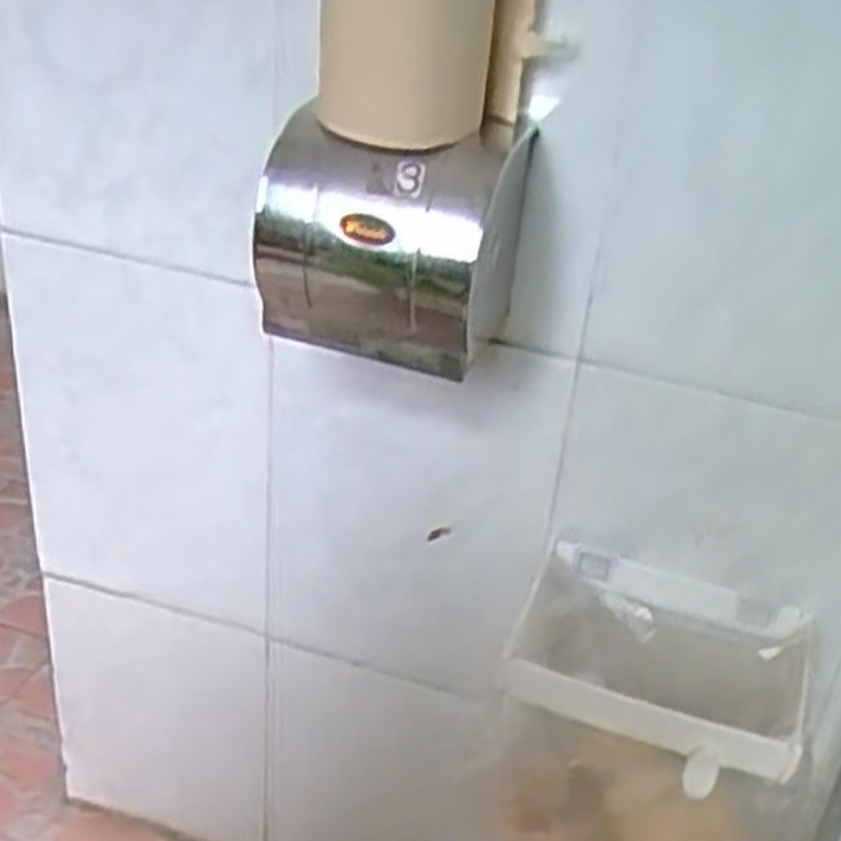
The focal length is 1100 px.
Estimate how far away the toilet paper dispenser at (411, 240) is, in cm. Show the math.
Opposite edges: (253, 215), (516, 257)
Actual size ≈ 15.6 cm
Apparent size = √((516 − 253)² + (257 − 215)²) = 266 px
Distance = focal length × actual size / apparent size = 1100 × 15.6 / 266 = 64.5 cm
